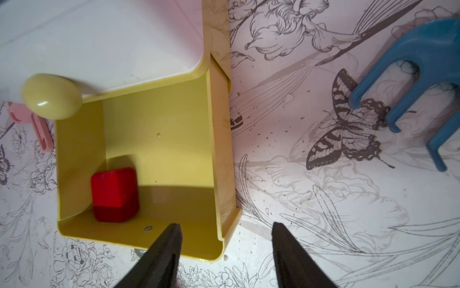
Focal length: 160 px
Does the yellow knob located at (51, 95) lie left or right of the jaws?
left
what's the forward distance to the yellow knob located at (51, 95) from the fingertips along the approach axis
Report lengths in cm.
4.2 centimeters
